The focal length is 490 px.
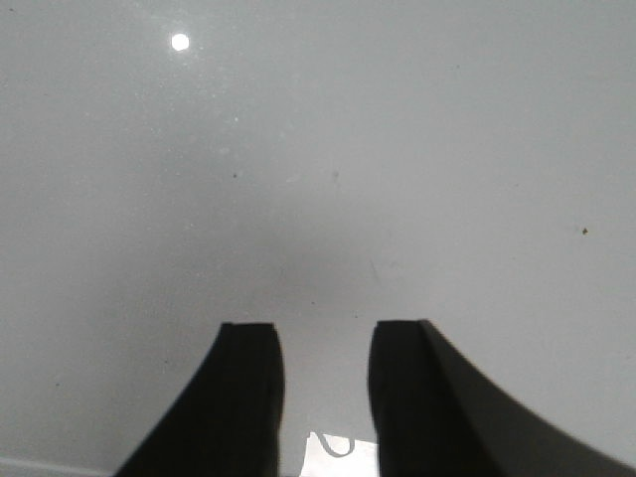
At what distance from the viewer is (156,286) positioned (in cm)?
26.6

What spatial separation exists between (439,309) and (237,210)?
0.127 meters

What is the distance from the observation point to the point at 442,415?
3.12 inches

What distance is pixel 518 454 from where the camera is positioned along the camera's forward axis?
68 mm

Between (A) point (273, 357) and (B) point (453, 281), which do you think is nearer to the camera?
(A) point (273, 357)

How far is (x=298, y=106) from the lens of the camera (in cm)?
29.3

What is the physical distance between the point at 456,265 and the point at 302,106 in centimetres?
13.0

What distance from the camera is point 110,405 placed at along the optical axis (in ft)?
0.829

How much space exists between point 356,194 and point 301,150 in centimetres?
4.1

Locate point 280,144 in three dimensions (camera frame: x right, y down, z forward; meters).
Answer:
(-0.020, -0.049, 0.287)

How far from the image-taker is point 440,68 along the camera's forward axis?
0.306 m

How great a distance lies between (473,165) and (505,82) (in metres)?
0.059

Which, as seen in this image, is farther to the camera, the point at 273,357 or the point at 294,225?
the point at 294,225

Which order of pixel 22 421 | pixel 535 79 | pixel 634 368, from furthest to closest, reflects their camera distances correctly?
pixel 535 79 > pixel 634 368 > pixel 22 421

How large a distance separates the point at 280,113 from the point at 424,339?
21.5 centimetres

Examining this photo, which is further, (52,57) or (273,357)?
(52,57)

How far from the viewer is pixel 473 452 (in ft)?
0.233

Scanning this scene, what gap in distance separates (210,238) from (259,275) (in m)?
0.035

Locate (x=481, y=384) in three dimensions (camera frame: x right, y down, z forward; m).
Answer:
(0.029, 0.027, 0.085)

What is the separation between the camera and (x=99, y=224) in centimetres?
27.0

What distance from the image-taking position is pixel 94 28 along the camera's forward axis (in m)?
0.293

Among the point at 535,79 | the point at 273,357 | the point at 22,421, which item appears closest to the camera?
the point at 273,357

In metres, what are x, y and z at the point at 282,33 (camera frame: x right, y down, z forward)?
(-0.020, -0.119, 0.302)
